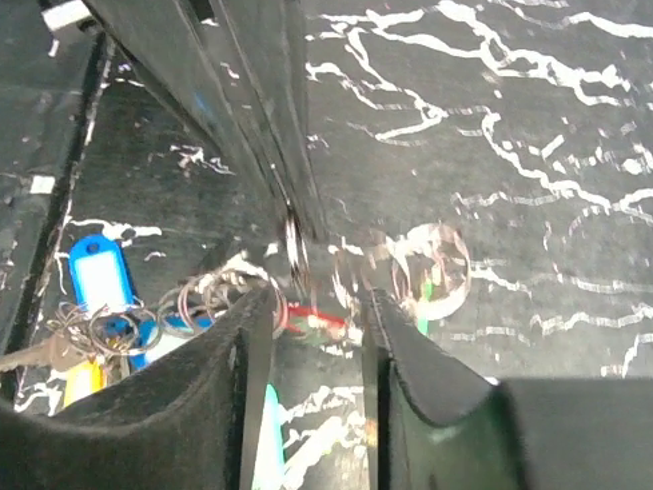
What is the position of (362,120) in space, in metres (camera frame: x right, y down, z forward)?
(0.019, -0.065, 0.301)

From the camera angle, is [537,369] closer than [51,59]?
Yes

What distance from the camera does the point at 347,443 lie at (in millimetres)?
248

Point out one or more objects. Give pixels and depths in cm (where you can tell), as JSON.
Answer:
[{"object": "blue tag", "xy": [95, 274], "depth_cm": 25.9}, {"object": "red key", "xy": [311, 317]}]

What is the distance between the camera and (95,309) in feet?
0.835

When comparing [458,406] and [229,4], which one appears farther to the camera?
[229,4]

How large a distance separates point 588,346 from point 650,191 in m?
0.095

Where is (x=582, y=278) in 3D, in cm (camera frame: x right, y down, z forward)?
(12.6, 1.6, 28.1)

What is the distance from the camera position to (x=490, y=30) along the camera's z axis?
326 mm

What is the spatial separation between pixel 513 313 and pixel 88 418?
0.235m

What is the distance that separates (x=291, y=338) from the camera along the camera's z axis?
0.261 m

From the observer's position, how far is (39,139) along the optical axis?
28.7cm

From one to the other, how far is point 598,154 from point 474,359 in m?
0.134

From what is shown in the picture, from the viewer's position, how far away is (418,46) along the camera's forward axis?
0.319 metres

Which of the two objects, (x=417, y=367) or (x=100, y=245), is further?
(x=100, y=245)

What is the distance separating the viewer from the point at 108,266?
0.855ft

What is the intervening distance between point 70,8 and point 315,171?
145mm

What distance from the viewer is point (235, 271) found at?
0.269 meters
